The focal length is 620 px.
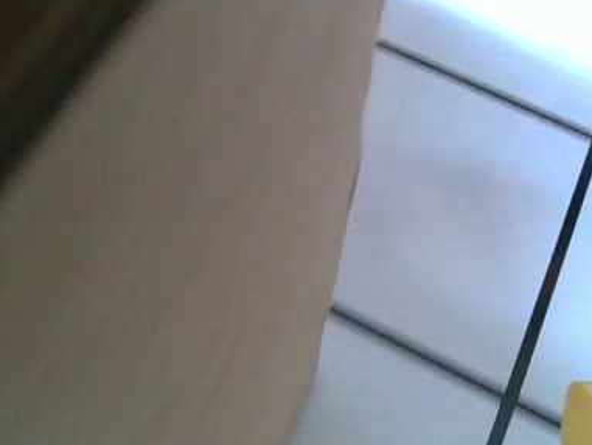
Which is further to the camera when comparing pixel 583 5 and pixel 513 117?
pixel 583 5

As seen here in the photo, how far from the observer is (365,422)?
0.17m

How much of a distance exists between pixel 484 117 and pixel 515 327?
76mm

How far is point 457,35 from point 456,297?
0.349ft

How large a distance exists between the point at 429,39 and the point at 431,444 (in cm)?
14.3

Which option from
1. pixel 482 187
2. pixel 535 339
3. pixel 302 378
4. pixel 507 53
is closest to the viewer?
pixel 302 378

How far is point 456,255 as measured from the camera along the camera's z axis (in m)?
0.19

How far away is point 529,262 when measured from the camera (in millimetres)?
186

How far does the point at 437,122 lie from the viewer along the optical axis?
0.686ft

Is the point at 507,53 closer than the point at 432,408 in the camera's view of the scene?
No

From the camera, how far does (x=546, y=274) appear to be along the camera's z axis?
184 millimetres

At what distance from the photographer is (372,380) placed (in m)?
0.17

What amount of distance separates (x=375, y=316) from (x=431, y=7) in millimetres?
128

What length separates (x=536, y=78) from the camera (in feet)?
0.72

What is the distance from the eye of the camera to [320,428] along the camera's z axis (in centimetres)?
16.4

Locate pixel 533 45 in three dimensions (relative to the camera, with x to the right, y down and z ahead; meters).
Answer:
(0.092, -0.068, 0.227)

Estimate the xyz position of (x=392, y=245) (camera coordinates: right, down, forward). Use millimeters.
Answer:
(30, 7, 188)
